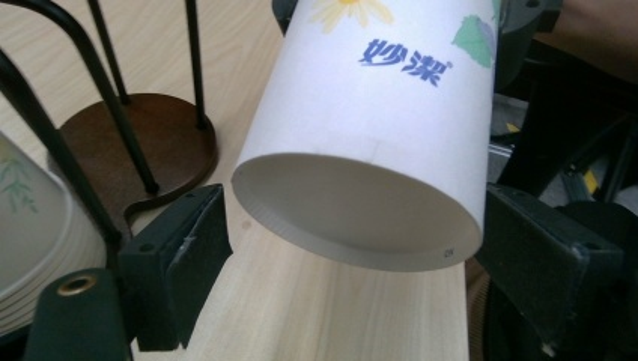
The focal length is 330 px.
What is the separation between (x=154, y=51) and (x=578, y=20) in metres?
0.37

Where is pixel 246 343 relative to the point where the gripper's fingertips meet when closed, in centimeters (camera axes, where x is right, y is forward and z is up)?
(-4.8, 5.9, -7.9)

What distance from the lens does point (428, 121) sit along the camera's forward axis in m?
0.07

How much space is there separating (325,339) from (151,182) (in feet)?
0.46

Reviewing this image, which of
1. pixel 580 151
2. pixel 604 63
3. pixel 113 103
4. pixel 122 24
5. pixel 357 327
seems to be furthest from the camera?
pixel 580 151

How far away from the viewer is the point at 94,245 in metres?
0.16

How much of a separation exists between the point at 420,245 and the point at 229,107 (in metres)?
0.24

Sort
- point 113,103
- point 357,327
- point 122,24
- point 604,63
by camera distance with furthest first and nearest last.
point 122,24
point 604,63
point 357,327
point 113,103

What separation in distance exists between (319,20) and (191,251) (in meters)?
0.06

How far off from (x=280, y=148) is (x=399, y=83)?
2.7 centimetres

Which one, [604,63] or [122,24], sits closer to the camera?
[604,63]

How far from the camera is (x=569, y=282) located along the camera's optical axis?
6.3 centimetres

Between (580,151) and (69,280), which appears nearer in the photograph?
(69,280)

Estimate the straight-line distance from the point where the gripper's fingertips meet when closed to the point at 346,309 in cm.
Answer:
10.4

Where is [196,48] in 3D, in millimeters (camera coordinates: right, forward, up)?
(-75, 199, 81)

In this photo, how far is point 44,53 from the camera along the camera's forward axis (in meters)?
0.29

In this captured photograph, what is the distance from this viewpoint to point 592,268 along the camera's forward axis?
0.198 feet

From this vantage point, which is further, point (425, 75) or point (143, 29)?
point (143, 29)

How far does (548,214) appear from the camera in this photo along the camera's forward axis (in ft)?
0.25

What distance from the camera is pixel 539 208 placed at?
0.255 ft

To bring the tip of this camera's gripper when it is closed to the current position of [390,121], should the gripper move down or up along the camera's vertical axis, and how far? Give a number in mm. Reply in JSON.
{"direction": "up", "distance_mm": 19}

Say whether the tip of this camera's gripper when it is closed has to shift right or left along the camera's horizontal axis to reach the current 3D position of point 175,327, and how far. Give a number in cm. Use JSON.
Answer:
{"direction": "left", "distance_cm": 3.9}

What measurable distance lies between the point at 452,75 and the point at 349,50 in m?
0.02

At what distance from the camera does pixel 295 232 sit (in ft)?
0.31

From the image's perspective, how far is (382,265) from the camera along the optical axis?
96mm

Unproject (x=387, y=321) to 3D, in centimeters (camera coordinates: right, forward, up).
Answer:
(4.0, 19.2, -8.3)

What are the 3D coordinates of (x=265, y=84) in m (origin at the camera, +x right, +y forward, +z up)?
(-0.051, 0.311, 0.092)
